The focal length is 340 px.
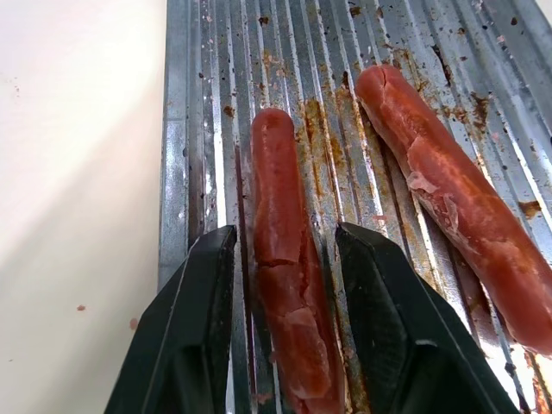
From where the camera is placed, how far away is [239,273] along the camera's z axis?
4.15 inches

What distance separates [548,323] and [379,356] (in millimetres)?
45

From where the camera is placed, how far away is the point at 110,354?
3.86 inches

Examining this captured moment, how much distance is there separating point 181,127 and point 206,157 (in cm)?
1.6

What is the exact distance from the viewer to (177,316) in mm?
63

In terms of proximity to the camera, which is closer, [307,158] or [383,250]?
[383,250]

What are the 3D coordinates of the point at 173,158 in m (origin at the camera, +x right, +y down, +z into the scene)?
(-0.033, -0.017, 0.117)

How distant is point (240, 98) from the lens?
0.127 m

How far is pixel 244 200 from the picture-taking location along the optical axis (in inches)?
4.41

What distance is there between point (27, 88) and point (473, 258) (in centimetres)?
16.3

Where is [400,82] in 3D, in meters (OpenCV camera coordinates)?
(0.043, -0.041, 0.111)

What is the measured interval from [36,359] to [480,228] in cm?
12.9

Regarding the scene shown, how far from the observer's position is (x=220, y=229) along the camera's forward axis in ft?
0.313

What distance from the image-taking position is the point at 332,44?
137 mm

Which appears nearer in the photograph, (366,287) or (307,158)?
(366,287)

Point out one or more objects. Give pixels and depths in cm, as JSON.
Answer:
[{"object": "tray", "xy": [191, 172], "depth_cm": 11.5}, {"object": "sausage", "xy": [285, 260], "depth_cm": 9.0}]

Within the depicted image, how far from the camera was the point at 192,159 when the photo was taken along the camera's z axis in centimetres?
11.6

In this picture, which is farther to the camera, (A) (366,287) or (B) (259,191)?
(B) (259,191)
